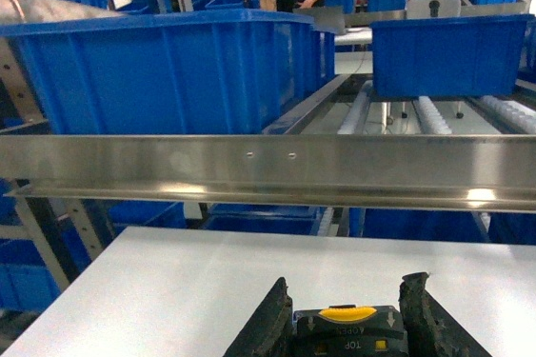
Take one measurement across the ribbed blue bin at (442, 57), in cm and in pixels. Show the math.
Actual size ~ 31.8 cm
Edges: (373, 61), (519, 54)
Size in pixels = sqrt((519 - 373)**2 + (61 - 54)**2) = 146 px
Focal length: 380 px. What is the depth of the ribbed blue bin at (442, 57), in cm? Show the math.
Distance = focal length * actual size / size in pixels = 380 * 31.8 / 146 = 82.8 cm
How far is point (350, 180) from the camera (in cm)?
48.7
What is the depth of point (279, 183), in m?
0.51
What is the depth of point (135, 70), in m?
0.49
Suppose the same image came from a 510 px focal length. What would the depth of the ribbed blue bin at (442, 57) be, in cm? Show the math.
Distance = focal length * actual size / size in pixels = 510 * 31.8 / 146 = 111.1 cm
